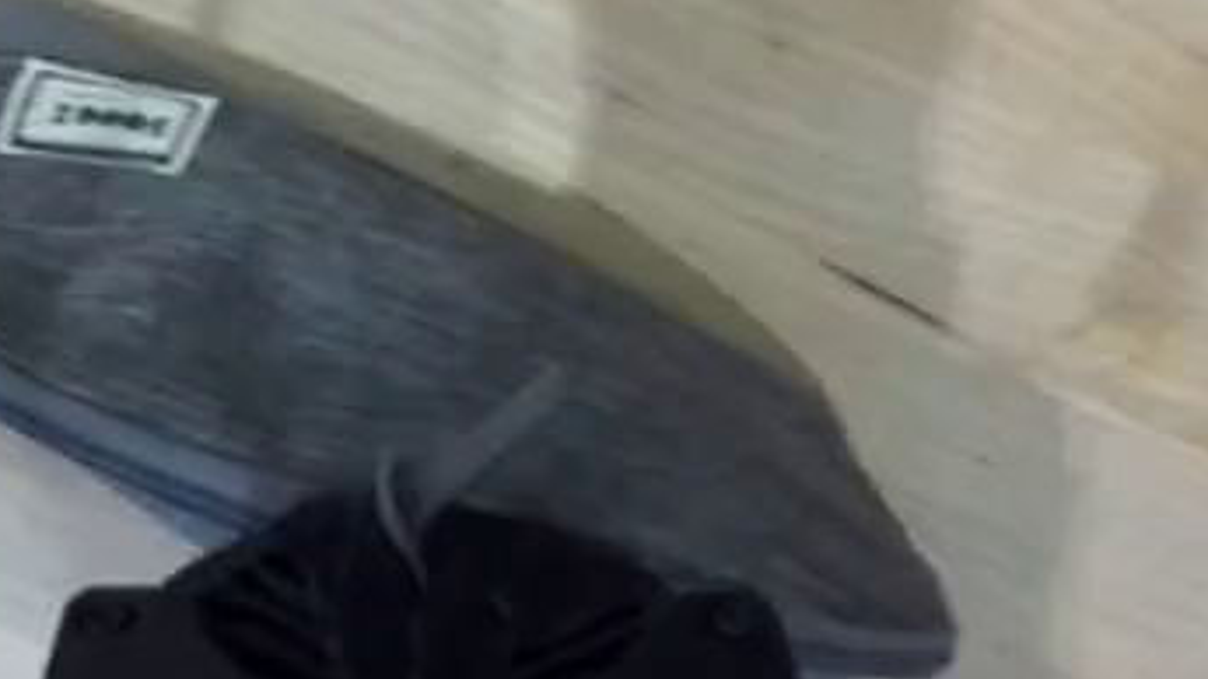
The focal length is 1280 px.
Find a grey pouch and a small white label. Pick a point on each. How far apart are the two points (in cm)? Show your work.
Grey pouch: pixel (239, 313), depth ~ 22.5 cm
Small white label: pixel (92, 117), depth ~ 23.4 cm
Gap across the image ~ 4.6 cm
Depth gap = 23.4 - 22.5 = 0.9 cm
Distance = sqrt(gap across the image**2 + depth gap**2) = sqrt(4.6**2 + 0.9**2) = 4.7 cm
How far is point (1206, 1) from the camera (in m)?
0.23
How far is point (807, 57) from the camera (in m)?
0.25
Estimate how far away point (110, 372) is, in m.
0.22
